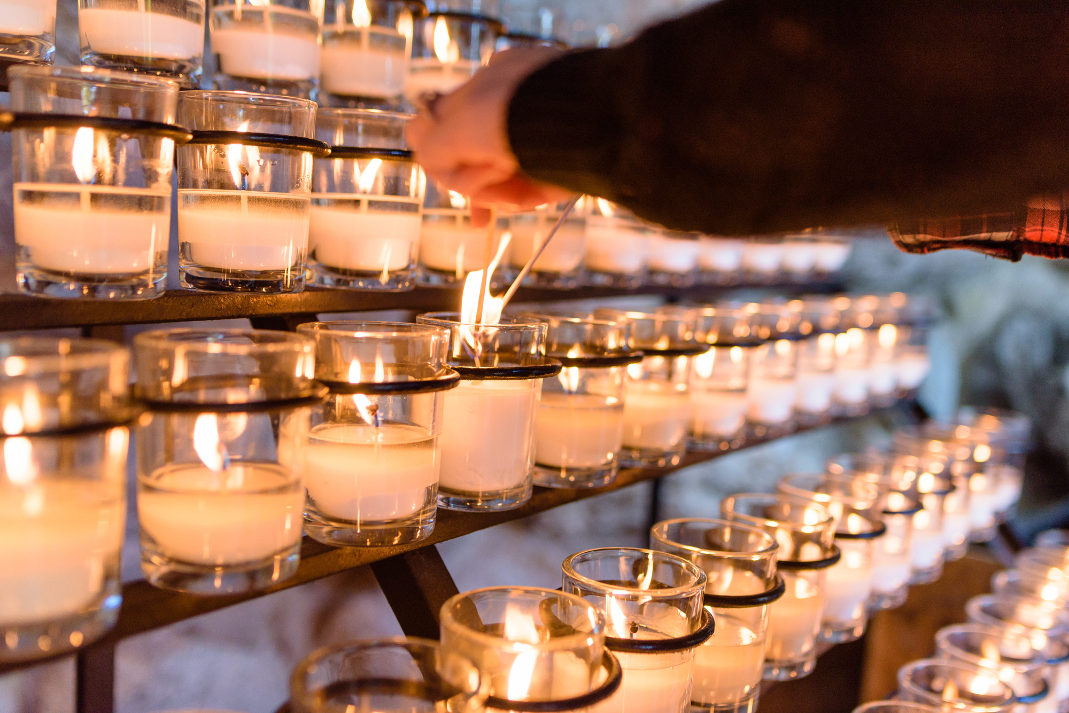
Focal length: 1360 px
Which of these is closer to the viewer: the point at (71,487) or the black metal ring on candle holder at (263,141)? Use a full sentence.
Of the point at (71,487) and the black metal ring on candle holder at (263,141), the lower depth value goes to the point at (71,487).
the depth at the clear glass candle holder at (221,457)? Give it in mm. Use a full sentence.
The clear glass candle holder at (221,457) sits 522 mm from the camera.
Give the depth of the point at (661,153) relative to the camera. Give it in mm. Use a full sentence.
The point at (661,153) lies at roughly 519 mm from the camera.
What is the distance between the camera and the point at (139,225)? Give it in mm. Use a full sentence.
Measured from the camera, the point at (139,225) is 546 mm away.
